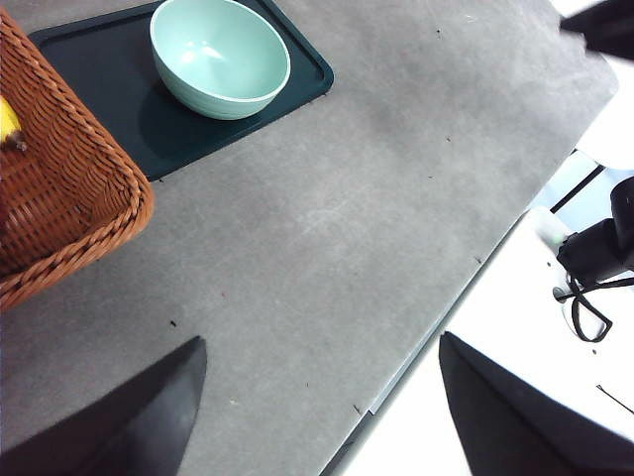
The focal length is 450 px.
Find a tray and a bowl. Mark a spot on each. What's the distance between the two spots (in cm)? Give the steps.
Tray: pixel (109, 59), depth ≈ 40.5 cm
Bowl: pixel (219, 59), depth ≈ 45.2 cm
Gap across the image ≈ 8.9 cm
Depth gap = 45.2 − 40.5 = 4.7 cm
Straight-line distance = √(gap across the image² + depth gap²) = √(8.9² + 4.7²) = 10.1 cm
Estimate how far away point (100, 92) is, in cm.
38.6
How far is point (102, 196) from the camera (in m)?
0.315
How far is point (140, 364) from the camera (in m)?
0.313
